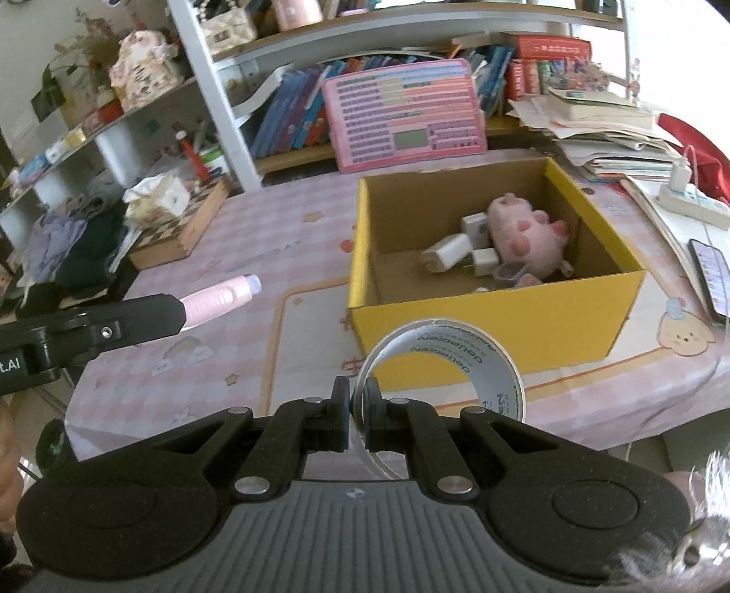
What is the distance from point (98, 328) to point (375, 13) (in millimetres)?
698

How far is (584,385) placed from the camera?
269 millimetres

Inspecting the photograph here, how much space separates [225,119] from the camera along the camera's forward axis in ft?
2.022

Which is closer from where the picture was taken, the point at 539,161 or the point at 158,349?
the point at 539,161

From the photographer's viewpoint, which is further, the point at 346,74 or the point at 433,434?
the point at 346,74

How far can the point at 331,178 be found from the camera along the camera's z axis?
0.682m

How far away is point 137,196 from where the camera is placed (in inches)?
23.12

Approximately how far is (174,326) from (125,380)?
37.8 centimetres

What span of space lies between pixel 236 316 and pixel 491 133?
62.5 cm

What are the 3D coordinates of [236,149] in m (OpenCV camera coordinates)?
(-0.278, -0.325, 0.670)

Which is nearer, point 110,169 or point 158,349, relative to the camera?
point 158,349

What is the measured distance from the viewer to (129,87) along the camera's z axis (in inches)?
20.30

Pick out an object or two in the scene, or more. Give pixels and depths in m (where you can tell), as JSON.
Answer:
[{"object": "plush", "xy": [526, 238], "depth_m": 0.327}, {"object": "gadget", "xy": [221, 296], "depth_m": 0.153}, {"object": "box", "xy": [498, 331]}, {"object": "tape roll", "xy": [441, 368]}]

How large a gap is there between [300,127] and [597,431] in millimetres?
786

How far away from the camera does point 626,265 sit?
224 mm

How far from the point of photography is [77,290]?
0.559 metres

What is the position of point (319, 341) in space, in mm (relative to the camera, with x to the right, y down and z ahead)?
(-50, 50, 377)

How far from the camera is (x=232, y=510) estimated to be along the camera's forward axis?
44mm
